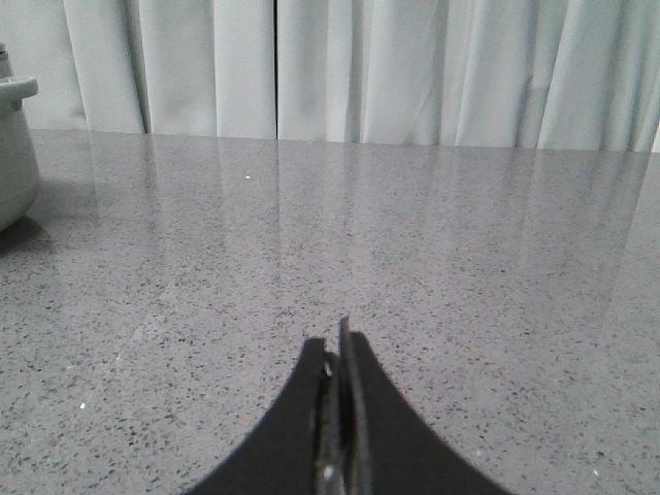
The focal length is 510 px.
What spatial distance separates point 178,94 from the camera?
2.452ft

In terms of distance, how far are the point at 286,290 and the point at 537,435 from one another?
0.17 meters

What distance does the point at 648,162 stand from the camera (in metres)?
0.70

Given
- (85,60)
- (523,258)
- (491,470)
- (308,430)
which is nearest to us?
(308,430)

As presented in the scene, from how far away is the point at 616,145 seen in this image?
2.478ft

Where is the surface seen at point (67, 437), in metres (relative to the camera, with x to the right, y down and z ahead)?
(-0.111, 0.086, 0.218)

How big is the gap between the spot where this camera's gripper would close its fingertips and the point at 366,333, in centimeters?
18.3

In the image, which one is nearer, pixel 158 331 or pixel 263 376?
pixel 263 376

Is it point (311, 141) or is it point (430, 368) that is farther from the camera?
point (311, 141)

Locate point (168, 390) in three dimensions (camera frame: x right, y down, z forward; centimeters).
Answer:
(-7.7, 7.5, 24.8)

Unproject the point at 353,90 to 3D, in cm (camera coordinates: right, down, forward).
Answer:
(3.8, -21.0, 73.7)

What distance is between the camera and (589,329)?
0.31 metres

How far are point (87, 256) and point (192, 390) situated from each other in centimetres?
18.4

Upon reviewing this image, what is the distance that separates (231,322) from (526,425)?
168 mm

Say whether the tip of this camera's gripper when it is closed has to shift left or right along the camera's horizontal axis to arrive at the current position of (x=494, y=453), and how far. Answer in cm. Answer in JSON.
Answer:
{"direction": "right", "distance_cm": 6.8}

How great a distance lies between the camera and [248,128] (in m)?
0.76

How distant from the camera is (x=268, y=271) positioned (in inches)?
14.43

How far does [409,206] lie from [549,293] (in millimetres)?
184

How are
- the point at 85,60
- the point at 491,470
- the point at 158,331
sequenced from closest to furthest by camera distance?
the point at 491,470 < the point at 158,331 < the point at 85,60

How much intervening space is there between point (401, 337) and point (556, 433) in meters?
0.09

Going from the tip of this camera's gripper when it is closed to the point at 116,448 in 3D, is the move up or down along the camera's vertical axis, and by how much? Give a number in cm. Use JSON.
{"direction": "down", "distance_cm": 5.7}

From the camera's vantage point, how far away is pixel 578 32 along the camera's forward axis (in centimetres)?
68.7

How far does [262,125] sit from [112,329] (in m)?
0.52

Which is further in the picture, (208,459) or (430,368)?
(430,368)

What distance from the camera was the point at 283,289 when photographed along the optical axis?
343 millimetres

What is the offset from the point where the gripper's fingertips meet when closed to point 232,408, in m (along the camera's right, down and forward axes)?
(-0.047, 0.049, 0.121)

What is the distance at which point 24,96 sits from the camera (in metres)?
0.34
